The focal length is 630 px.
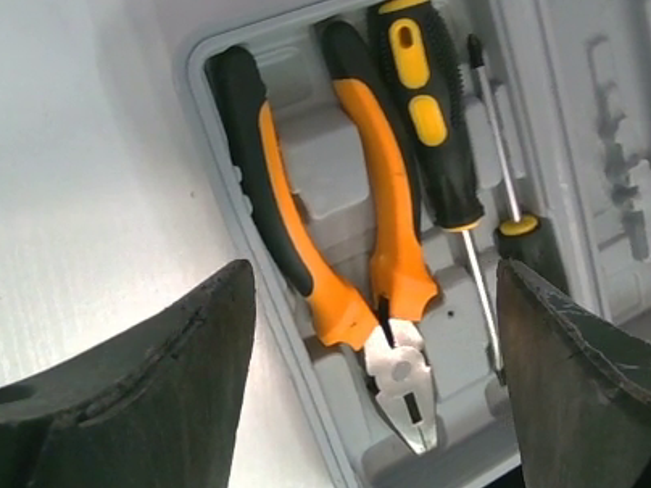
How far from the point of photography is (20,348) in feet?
0.69

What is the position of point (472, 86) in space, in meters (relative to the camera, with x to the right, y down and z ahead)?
(0.054, -0.057, 0.222)

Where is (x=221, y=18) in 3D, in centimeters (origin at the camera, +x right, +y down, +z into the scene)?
(-3.4, -7.3, 20.3)

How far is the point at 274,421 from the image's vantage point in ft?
0.80

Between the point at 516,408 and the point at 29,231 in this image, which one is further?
the point at 29,231

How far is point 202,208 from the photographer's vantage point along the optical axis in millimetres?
216

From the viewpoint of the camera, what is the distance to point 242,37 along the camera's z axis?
0.625ft

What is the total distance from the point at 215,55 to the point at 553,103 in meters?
0.13

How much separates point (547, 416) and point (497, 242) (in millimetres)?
140

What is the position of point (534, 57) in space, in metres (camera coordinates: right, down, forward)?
(0.076, -0.068, 0.220)

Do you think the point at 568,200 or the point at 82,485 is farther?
the point at 568,200

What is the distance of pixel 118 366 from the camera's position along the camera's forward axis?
0.295ft

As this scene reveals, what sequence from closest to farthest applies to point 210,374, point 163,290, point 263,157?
point 210,374
point 263,157
point 163,290

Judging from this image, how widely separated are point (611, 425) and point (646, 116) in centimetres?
22.4

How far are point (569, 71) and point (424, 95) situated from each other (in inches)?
2.84

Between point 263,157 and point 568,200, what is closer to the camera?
point 263,157

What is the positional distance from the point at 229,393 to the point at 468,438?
16.7 centimetres

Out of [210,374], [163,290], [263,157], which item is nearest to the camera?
[210,374]

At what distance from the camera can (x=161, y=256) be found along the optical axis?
21.6 centimetres

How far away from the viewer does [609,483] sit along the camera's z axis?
0.08m

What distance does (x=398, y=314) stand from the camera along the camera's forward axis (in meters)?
0.22

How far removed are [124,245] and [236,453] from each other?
0.09m

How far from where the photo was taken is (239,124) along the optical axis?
0.625 feet
